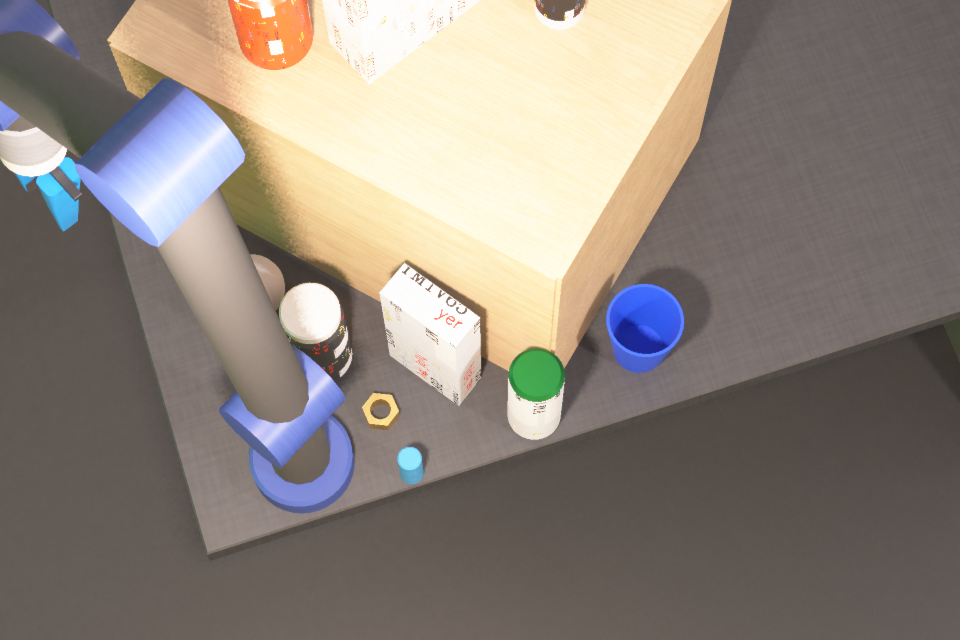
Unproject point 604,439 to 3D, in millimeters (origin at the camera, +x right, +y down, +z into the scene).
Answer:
(181, 174, 2712)

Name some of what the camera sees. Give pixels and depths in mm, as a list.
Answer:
- can (535, 393): 1736 mm
- jar (317, 327): 1760 mm

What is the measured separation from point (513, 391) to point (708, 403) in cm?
103.2

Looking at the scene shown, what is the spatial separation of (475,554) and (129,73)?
114.7 cm

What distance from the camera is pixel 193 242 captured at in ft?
4.271

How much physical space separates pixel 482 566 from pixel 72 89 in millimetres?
1461

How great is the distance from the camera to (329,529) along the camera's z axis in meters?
2.670

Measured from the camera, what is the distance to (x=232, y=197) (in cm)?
186.8

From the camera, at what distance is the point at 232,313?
141.4 centimetres

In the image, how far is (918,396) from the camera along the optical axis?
8.959 ft

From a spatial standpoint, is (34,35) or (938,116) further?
(938,116)

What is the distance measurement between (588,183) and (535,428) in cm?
30.4

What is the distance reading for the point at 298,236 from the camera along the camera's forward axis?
6.118ft

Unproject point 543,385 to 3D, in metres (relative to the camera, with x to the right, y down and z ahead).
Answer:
(0.059, 0.061, 1.738)

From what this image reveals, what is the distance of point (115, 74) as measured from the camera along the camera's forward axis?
2002 millimetres

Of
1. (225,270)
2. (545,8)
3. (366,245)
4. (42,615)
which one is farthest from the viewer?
(42,615)

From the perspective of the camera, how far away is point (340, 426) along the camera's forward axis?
72.11 inches

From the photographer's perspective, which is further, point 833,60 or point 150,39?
point 833,60
